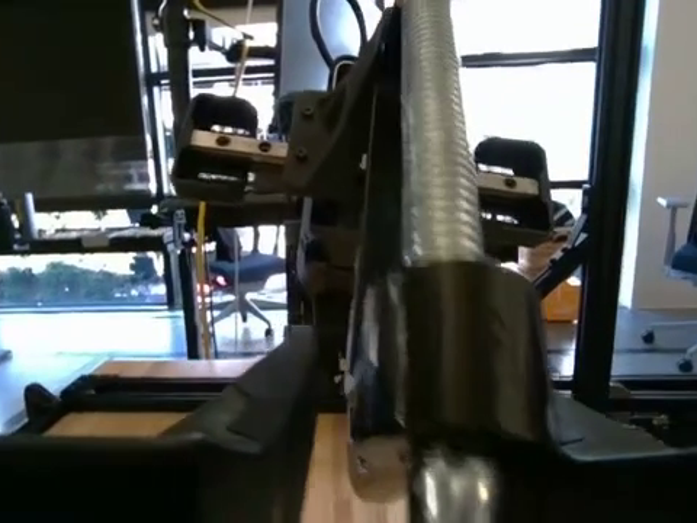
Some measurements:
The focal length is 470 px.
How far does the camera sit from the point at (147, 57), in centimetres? About 305.6 centimetres.
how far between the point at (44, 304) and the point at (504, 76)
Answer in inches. About 144.5 inches apart.
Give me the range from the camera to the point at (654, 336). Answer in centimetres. I'd estimate 264.0 centimetres.
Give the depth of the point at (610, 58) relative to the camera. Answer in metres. Close to 0.546 metres.
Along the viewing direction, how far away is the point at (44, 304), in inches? Close to 134.6 inches.
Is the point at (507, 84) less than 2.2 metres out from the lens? nope
